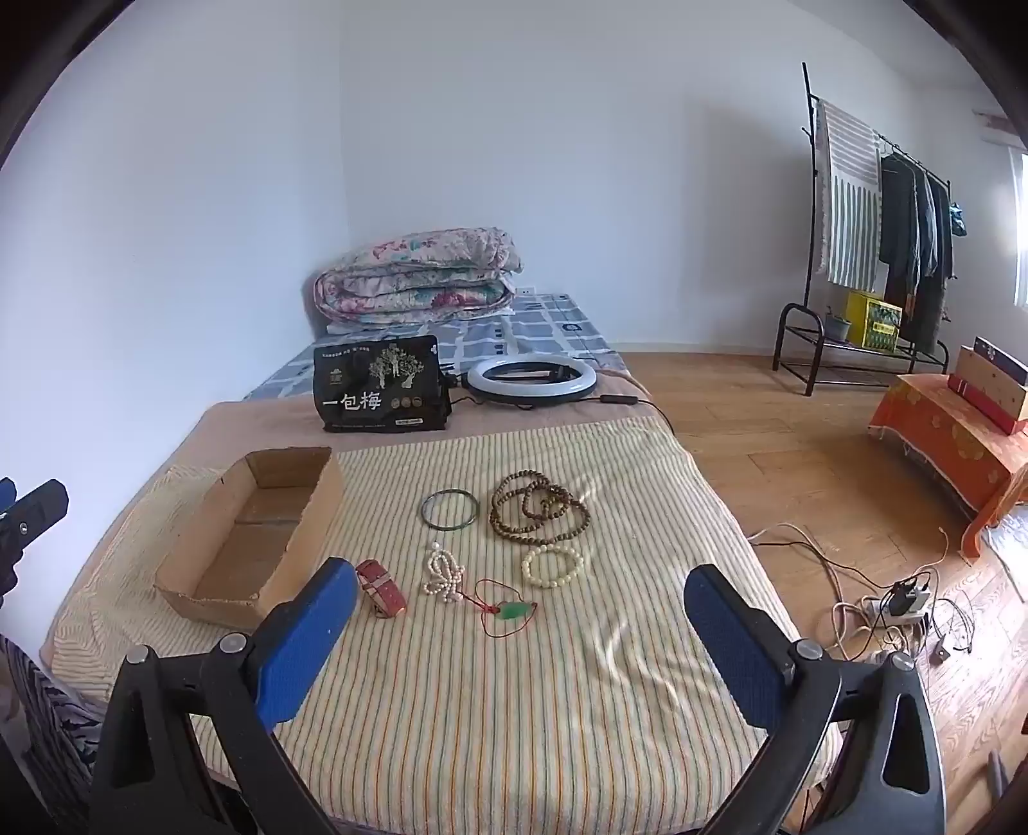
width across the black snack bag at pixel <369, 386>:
15.3 centimetres
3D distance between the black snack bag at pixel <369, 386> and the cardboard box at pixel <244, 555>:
34.7 centimetres
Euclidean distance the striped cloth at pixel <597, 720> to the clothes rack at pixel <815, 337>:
197.5 centimetres
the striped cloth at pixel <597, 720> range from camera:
24.9 centimetres
